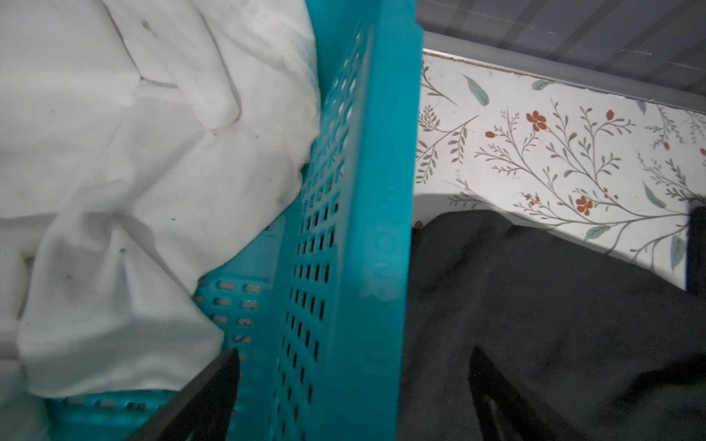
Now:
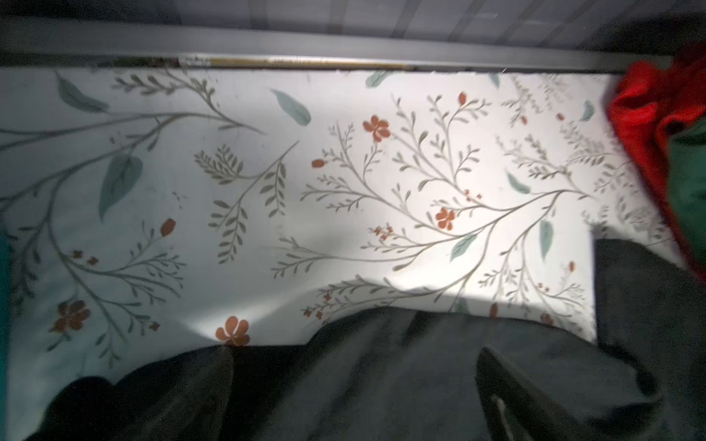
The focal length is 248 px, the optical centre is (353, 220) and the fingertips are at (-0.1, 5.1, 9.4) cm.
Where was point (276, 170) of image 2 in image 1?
[460, 131]
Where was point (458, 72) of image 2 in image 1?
[608, 93]
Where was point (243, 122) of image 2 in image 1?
[443, 93]
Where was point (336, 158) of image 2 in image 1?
[503, 135]
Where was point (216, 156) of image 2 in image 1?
[423, 111]
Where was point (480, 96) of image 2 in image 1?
[626, 117]
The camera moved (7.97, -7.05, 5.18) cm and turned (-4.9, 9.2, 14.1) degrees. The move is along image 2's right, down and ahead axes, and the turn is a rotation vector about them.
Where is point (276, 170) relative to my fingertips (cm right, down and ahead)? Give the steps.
Match in image 1: (460, 131)
Lens distortion: small
With the camera's turn undone = (460, 131) rotated by (4.9, -9.2, -14.1) degrees = (392, 93)
Parallax in x = 392 − 276 = 116 px
Pixels from centre = 392 − 353 = 39 px
Depth = (focal length × move right − pixels from centre × move ahead) ÷ parallax = (248 × 7.97 − 39 × 5.18) ÷ 116 = (1976.56 − 202.02) ÷ 116 = 1774.54 ÷ 116 = 15.3 cm
Right of the camera ≈ -4.7 cm
Down from the camera ≈ -2.9 cm
Offset = (right, down, depth) − fingertips = (-4.7, -2.9, 15.3) − (-0.1, 5.1, 9.4) = (-4.6, -8.0, 5.9) cm
Would closing now pinch that exact spot? no
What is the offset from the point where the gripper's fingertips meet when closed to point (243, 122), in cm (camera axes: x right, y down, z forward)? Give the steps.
Match in image 1: (443, 93)
Lens distortion: small
With the camera's turn undone = (443, 93) rotated by (4.9, -9.2, -14.1) degrees = (368, 56)
Parallax in x = 368 − 243 = 125 px
Pixels from centre = 368 − 353 = 15 px
Depth = (focal length × move right − pixels from centre × move ahead) ÷ parallax = (248 × 7.97 − 15 × 5.18) ÷ 125 = (1976.56 − 77.7) ÷ 125 = 1898.86 ÷ 125 = 15.2 cm
Right of the camera ≈ -6.7 cm
Down from the camera ≈ -5.6 cm
Offset = (right, down, depth) − fingertips = (-6.7, -5.6, 15.2) − (-0.1, 5.1, 9.4) = (-6.6, -10.7, 5.8) cm
Would closing now pinch that exact spot? no
